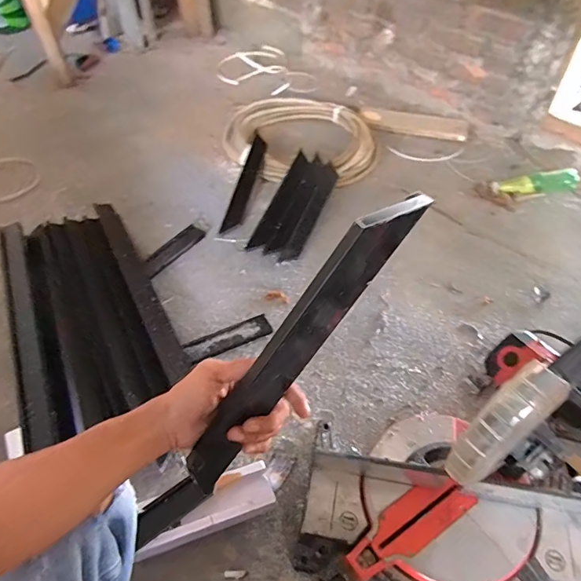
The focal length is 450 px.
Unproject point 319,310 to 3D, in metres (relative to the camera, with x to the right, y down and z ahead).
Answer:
(0.025, 0.019, 0.388)

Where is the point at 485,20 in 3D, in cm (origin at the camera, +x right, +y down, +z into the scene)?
(52.4, -71.4, 127.8)

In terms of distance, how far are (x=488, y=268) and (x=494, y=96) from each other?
2.068 feet

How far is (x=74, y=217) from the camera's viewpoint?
1148 mm

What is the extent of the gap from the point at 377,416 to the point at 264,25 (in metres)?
1.583

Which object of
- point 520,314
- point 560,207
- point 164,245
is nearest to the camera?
point 520,314

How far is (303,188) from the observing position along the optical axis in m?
1.195

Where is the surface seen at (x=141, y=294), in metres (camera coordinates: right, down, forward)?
(-0.308, 0.013, 0.947)

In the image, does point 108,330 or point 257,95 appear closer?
point 108,330

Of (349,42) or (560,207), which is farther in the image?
(349,42)

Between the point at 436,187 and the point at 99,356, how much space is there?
94.7 centimetres

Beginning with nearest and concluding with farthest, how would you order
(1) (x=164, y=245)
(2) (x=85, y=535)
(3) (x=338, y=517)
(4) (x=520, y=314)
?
(2) (x=85, y=535) → (3) (x=338, y=517) → (4) (x=520, y=314) → (1) (x=164, y=245)

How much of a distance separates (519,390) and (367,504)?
350 mm

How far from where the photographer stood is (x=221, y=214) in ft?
3.939

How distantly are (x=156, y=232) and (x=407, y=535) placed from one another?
2.922ft

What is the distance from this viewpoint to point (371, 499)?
66.3cm

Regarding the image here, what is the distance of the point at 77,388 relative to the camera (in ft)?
2.687

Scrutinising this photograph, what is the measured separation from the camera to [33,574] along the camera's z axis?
0.384m

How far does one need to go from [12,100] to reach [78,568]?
63.11 inches

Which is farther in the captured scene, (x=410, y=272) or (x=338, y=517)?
(x=410, y=272)

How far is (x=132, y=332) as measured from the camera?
2.926ft

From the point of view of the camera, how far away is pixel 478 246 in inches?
44.76

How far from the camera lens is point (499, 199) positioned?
4.068ft
